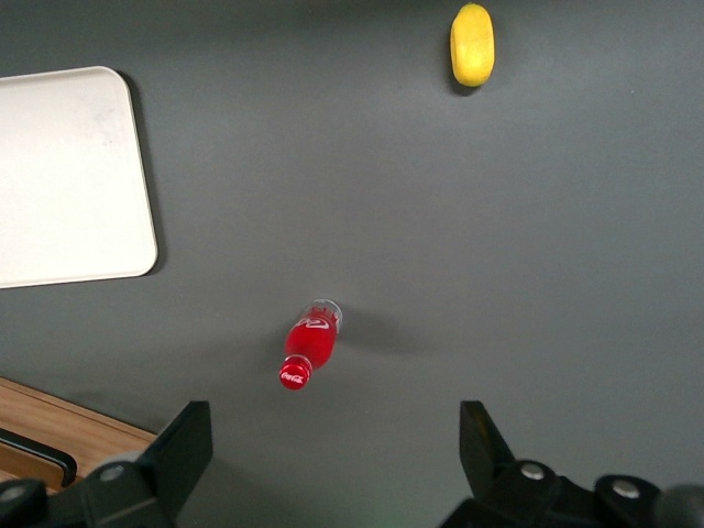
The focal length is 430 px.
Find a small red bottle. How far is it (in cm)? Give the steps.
Position in the image: (309, 345)
Edge pixels: (288, 334), (330, 355)
Apparent span = sqrt((330 - 288)^2 + (355 - 334)^2) = 47 px
Physical span: about 5.0 cm
Distance from the camera = focal length * physical span / apparent span = 430 * 5.0 / 47 = 45.7 cm
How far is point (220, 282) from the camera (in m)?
0.584
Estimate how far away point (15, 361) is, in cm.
61.7
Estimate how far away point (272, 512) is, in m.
0.643
